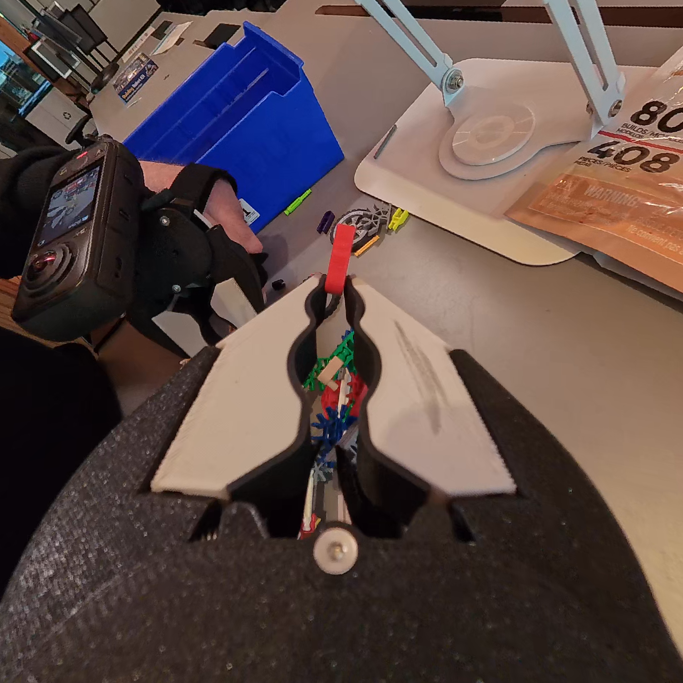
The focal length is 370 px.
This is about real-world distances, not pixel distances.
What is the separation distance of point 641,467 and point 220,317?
0.248 m

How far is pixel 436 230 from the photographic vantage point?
288 millimetres

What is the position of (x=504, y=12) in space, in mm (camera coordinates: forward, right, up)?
(348, 163, 334)

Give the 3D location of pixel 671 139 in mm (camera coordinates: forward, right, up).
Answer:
(219, 202, 126)

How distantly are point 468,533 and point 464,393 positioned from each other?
0.102 feet

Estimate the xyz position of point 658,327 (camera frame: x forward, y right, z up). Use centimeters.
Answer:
(19.4, 16.5, 0.9)

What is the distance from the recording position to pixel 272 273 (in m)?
0.368

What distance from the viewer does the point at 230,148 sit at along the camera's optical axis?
31.9 cm

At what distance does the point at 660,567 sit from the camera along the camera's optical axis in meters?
0.164

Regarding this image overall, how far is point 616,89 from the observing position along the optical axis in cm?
21.5

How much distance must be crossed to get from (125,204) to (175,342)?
107 mm

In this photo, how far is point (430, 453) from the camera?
0.071m

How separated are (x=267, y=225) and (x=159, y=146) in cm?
20.7

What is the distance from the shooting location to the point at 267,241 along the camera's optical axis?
0.392m

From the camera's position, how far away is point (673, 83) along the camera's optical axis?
23.1 cm

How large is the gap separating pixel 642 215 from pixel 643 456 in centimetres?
12.7

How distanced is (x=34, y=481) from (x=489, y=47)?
555 millimetres

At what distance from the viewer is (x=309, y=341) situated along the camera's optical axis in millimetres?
103
